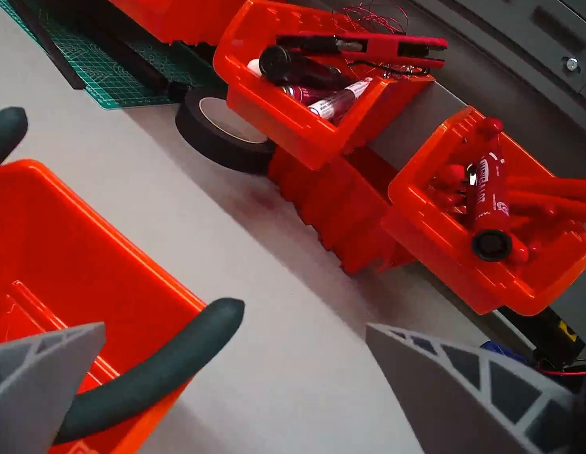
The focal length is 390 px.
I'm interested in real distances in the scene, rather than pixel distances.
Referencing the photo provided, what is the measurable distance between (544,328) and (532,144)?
0.22 meters

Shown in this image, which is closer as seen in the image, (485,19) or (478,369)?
(478,369)

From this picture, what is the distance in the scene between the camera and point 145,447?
0.15 metres

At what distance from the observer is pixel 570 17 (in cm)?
29.2

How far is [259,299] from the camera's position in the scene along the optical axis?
260mm

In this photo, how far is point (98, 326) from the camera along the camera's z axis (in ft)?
0.32

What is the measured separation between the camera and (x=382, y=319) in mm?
323

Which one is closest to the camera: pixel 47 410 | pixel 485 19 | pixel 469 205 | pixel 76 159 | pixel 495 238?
pixel 47 410

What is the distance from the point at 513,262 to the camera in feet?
0.66

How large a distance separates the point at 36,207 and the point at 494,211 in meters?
0.22

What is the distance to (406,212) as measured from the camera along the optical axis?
218 millimetres

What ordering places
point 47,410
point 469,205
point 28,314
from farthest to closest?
1. point 469,205
2. point 28,314
3. point 47,410

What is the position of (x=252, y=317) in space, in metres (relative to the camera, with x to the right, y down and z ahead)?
(-0.025, 0.058, 0.246)

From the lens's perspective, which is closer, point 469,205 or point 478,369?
point 478,369

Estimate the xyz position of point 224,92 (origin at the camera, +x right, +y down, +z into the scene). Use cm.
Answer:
(-7.5, -15.3, 42.6)

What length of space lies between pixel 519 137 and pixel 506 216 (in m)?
0.19

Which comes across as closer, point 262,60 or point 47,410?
point 47,410

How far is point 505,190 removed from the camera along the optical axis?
0.750 feet

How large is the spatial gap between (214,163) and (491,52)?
0.27m

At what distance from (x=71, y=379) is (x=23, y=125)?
0.272 ft

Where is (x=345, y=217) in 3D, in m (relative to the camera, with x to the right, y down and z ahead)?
(0.045, -0.008, 0.332)

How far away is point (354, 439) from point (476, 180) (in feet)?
0.56

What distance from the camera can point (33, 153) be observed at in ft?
0.77
